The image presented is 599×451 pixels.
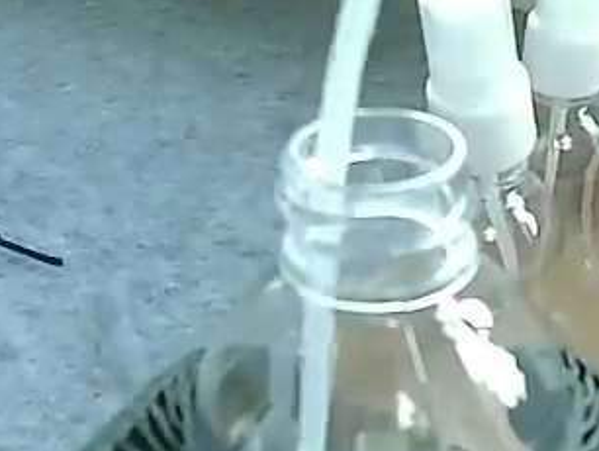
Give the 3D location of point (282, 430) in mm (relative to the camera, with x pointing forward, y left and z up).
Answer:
(99, 2, -22)

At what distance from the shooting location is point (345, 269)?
0.305 ft

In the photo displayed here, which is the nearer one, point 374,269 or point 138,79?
point 374,269

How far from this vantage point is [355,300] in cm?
9.4

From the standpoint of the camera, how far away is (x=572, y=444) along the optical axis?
0.10m

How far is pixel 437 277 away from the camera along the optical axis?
0.09m

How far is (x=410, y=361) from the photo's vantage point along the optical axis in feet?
0.31

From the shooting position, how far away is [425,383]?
0.10 m

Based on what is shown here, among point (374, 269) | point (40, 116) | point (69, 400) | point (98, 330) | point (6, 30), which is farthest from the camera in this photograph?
point (6, 30)

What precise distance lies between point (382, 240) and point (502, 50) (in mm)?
93

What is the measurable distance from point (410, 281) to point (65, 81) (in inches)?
15.40

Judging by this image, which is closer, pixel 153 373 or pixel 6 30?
pixel 153 373

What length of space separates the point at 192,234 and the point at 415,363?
0.853 ft

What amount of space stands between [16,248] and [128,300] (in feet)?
0.18

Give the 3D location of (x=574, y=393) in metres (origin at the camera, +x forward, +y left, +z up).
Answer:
(0.105, -0.033, -0.020)

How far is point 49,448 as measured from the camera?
27.2 centimetres

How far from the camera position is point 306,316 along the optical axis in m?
0.10

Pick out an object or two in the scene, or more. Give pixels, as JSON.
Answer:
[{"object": "open bottle", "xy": [372, 189]}, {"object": "dip tube", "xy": [339, 110]}]
